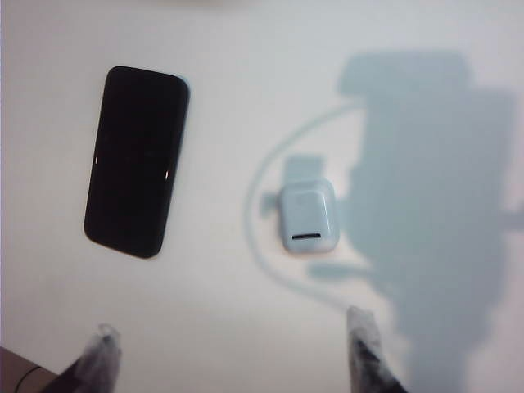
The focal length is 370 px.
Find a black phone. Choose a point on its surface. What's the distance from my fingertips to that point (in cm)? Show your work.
Where the fingertips would meet: at (231, 340), depth ≈ 9.6 cm
Black phone: at (144, 102), depth ≈ 33.2 cm
Forward = object depth - fingertip depth = 33.2 - 9.6 = 23.6 cm
Right of the fingertips ≈ -10.0 cm
Down from the fingertips ≈ -11.9 cm
Straight-line distance = sqrt(forward^2 + right^2 + down^2) = sqrt(23.6^2 + (-10.0)^2 + (-11.9)^2) = 28.3 cm
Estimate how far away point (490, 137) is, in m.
0.261
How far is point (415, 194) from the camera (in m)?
0.278
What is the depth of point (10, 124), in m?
0.395
